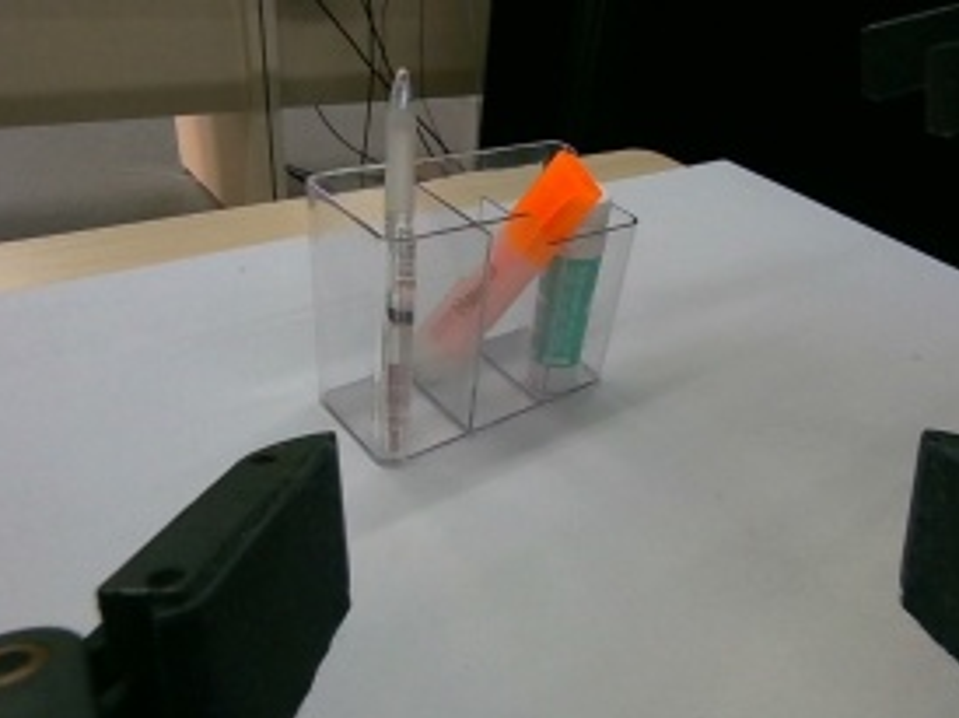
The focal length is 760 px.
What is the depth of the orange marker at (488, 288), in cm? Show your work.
Actual size: about 9.3 cm
Edge pixels: (432, 359), (583, 170)
Size in the image = sqrt((583 - 432)^2 + (359 - 170)^2) = 242 px
Depth = focal length * actual size / size in the image = 760 * 9.3 / 242 = 29.2 cm
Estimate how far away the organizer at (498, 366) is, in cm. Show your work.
Actual size: about 13.3 cm
Edge pixels: (317, 324), (622, 281)
Size in the image = sqrt((622 - 317)^2 + (324 - 281)^2) = 308 px
Depth = focal length * actual size / size in the image = 760 * 13.3 / 308 = 32.8 cm
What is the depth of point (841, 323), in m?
0.478
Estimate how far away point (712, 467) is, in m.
0.347
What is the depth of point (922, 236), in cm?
104.3
